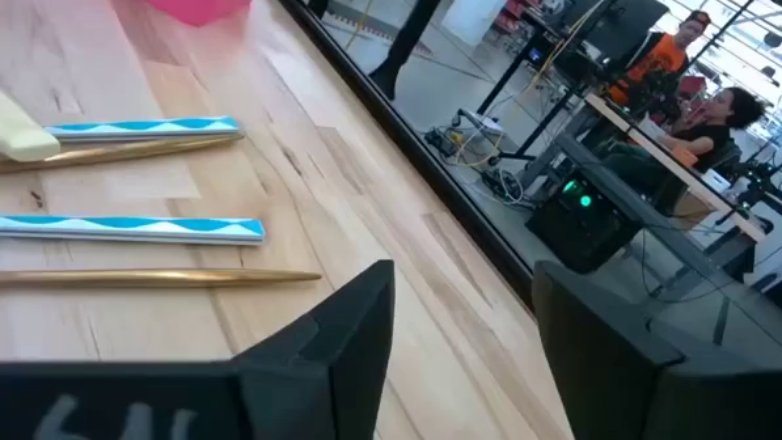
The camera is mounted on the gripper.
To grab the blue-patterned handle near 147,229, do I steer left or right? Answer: left
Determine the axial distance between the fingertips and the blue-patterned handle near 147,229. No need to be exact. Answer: 4 in
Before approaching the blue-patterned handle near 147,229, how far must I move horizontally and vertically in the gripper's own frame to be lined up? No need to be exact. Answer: left by 6 in / down by 1 in
